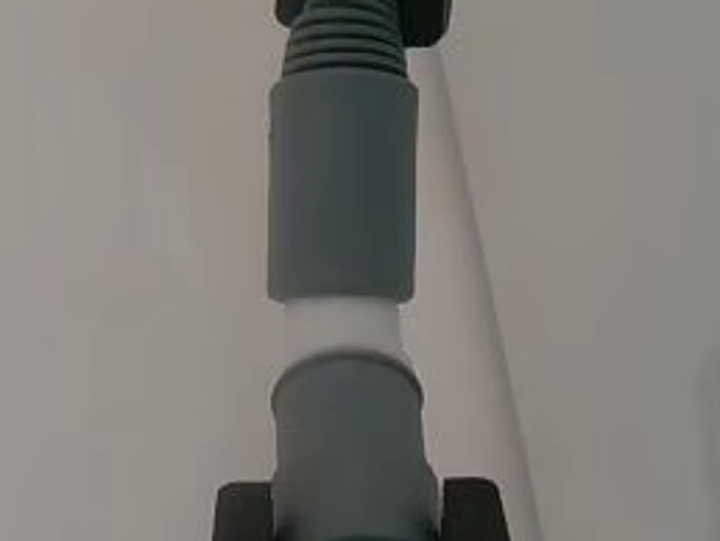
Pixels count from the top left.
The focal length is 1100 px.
### What is the distance between the camera and the surface at (26, 534)? Use centimetres.
~41 cm

### How far is the surface at (115, 330) located from the surface at (26, 534)? Use centimetres.
~9 cm

### Is the surface at (350, 185) or the surface at (210, 436) the nearer one?
the surface at (350, 185)

### Depth to the surface at (366, 32), please. Use centimetres.
~19 cm

